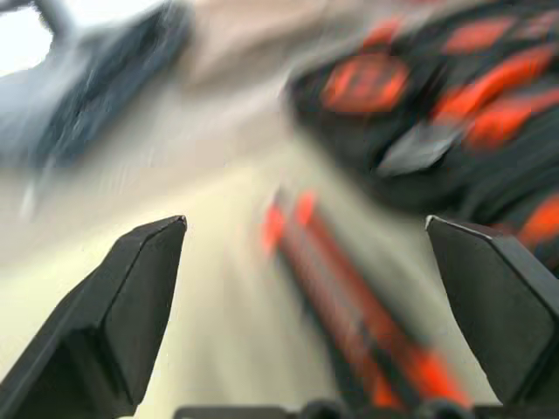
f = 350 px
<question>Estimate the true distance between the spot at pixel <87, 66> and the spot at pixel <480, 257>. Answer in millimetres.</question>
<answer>281 mm.</answer>
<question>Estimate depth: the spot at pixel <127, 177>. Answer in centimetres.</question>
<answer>24.6 cm.</answer>
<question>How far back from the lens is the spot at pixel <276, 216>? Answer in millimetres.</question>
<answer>184 mm.</answer>
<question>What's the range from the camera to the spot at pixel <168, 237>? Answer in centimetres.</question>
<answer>9.0 cm.</answer>
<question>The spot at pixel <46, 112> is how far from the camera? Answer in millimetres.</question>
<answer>232 mm.</answer>
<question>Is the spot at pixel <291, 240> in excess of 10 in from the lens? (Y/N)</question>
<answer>N.</answer>
